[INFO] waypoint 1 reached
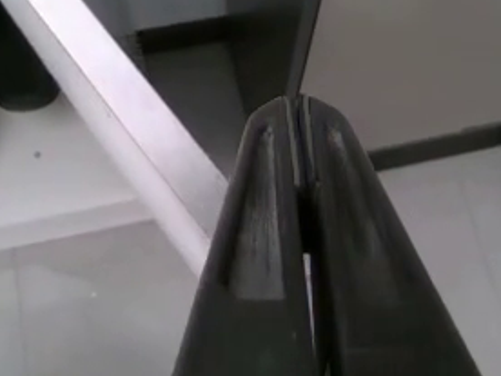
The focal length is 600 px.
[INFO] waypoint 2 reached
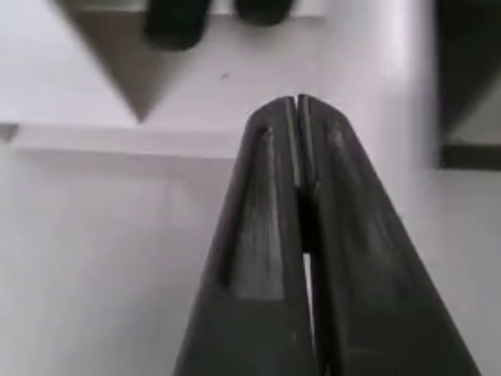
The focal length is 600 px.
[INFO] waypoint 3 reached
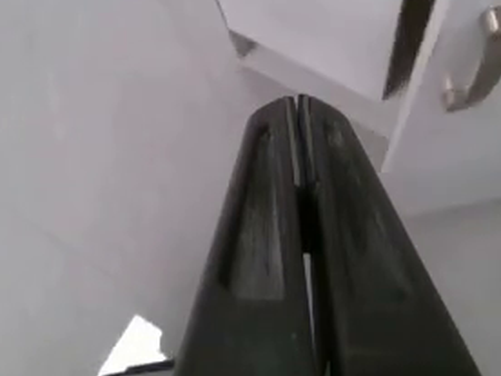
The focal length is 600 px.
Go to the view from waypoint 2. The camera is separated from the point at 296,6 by 729 mm.
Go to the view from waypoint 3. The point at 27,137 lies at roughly 1225 mm from the camera.
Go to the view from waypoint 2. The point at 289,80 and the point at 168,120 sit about 206 mm from each other.
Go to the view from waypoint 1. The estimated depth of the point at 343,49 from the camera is 515 mm.
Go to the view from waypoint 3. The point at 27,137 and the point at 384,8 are 835 mm apart.
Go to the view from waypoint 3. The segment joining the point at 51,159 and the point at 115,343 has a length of 386 mm.
